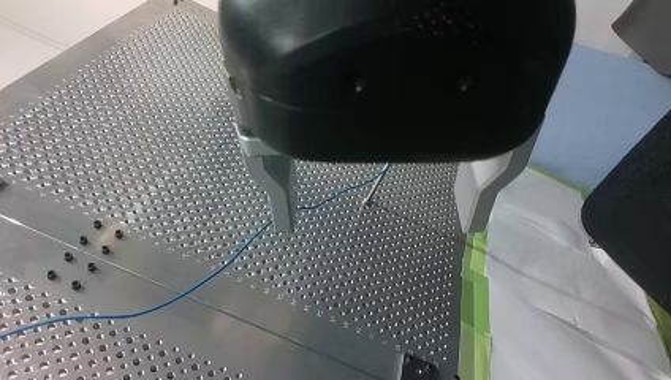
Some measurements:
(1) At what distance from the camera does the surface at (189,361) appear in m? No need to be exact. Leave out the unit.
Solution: 0.56
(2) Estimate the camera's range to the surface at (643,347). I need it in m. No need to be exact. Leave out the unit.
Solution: 0.88
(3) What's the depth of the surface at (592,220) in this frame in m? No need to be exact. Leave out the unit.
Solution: 1.07
